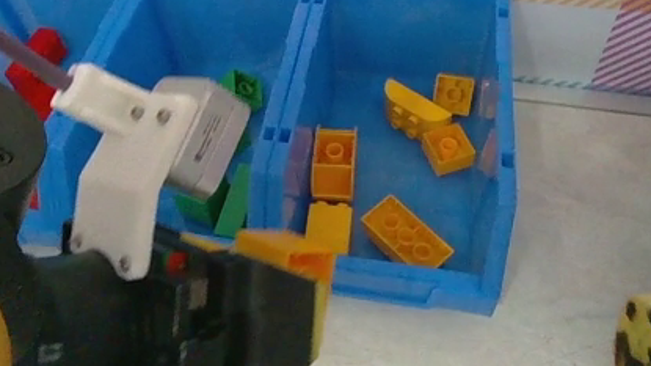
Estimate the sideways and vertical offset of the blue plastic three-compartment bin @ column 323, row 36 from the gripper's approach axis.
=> right by 1.5 centimeters; down by 10.1 centimeters
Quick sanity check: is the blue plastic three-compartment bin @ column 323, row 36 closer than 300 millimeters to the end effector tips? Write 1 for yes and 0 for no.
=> 0
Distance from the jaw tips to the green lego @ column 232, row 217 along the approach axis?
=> 30.4 centimeters
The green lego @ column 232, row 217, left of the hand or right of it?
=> left
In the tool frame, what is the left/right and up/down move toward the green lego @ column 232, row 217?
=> left by 5.3 centimeters; down by 21.0 centimeters
